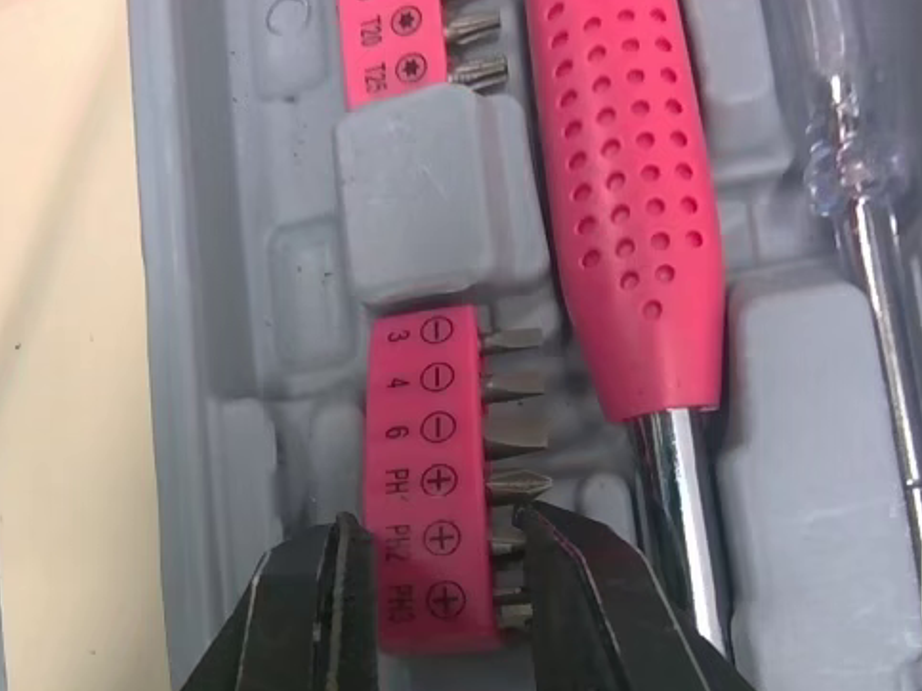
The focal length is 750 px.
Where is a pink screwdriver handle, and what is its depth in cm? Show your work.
Position in the image: (625, 151)
Edges: (551, 209), (711, 186)
Size in pixels = √((711 − 551)² + (209 − 186)²) = 162 px
Actual size ≈ 2.1 cm
Depth = focal length × actual size / size in pixels = 750 × 2.1 / 162 = 9.7 cm
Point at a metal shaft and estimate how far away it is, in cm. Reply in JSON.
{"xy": [676, 476], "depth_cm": 9.9}
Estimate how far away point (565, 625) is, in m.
0.079
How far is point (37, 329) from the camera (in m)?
0.147
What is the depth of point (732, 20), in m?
0.105
